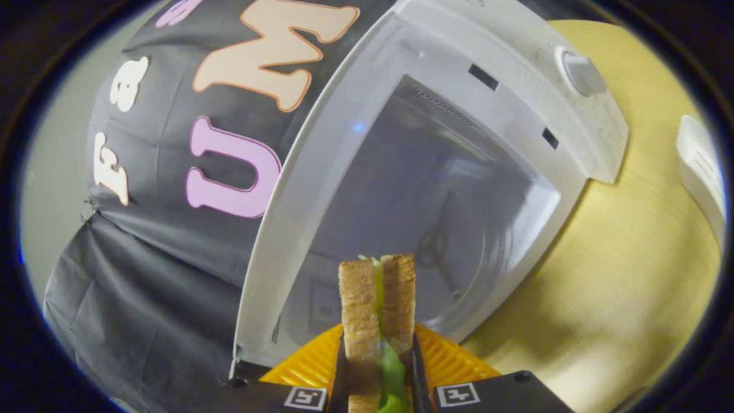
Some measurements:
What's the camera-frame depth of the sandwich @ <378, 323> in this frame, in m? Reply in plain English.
Looking through the camera, the sandwich @ <378, 323> is about 0.101 m away.

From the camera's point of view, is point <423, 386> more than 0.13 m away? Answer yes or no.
No

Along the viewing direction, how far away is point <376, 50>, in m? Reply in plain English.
From the viewpoint of this photo, point <376, 50> is 0.100 m away.

